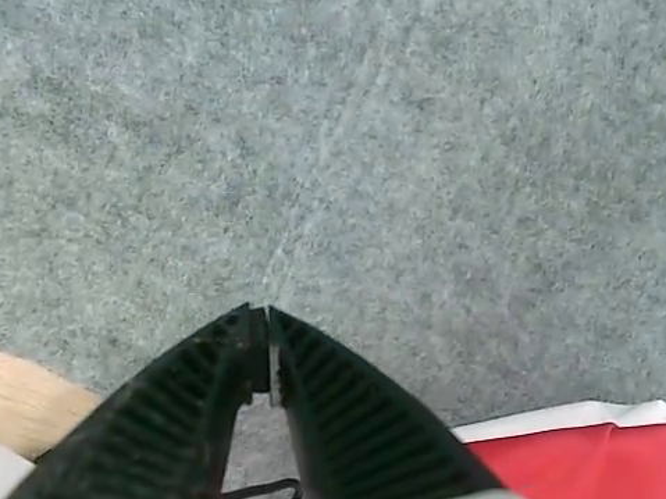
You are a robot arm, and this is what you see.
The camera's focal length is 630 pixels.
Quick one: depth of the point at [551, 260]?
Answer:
approx. 0.295m
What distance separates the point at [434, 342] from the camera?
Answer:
approx. 0.293m
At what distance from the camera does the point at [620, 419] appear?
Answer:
approx. 0.294m
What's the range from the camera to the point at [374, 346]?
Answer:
approx. 0.286m
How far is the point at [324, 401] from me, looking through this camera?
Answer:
approx. 0.106m
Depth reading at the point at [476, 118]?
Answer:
approx. 0.270m
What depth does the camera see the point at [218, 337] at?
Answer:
approx. 0.122m
